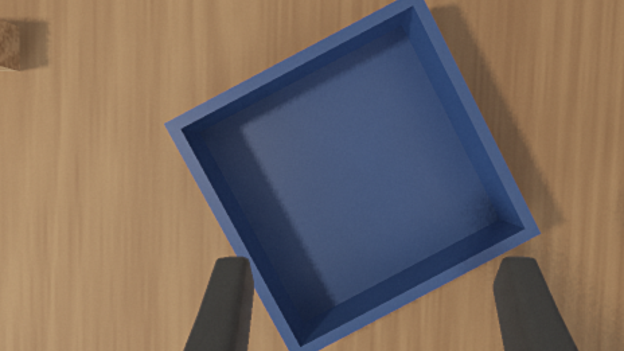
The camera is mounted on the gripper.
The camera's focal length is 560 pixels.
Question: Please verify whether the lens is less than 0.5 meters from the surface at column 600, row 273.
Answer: yes

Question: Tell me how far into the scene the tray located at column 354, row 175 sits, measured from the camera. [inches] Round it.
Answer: 10 inches

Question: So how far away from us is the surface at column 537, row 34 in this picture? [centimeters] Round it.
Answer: 26 centimeters

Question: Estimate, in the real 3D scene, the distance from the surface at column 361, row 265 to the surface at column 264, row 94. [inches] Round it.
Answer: 4 inches

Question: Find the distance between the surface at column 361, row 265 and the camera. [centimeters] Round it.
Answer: 27 centimeters

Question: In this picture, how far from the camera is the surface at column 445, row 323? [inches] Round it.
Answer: 11 inches

